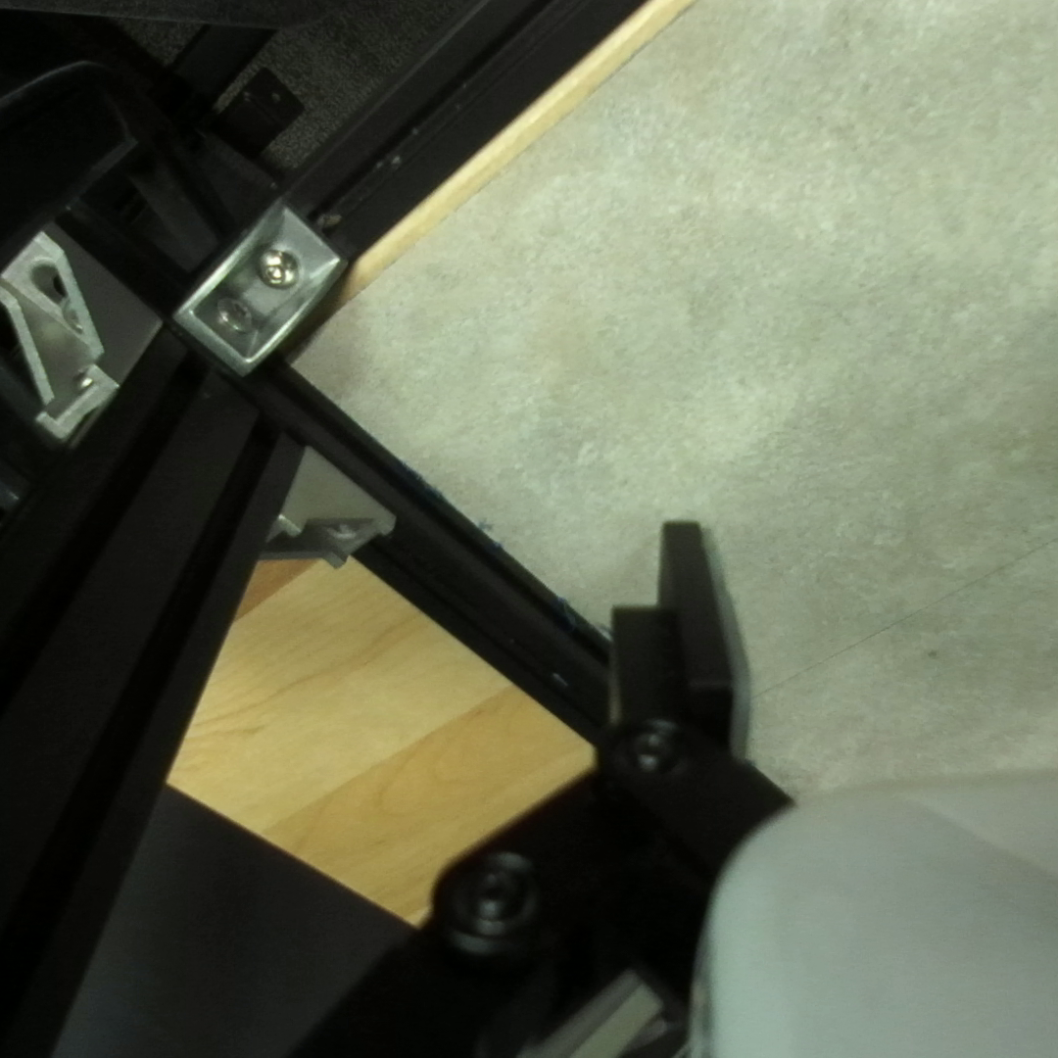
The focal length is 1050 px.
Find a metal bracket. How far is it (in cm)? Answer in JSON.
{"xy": [274, 273], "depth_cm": 22.9}
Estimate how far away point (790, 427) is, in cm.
26.0
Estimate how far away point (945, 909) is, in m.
0.071
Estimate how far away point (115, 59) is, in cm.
103.1
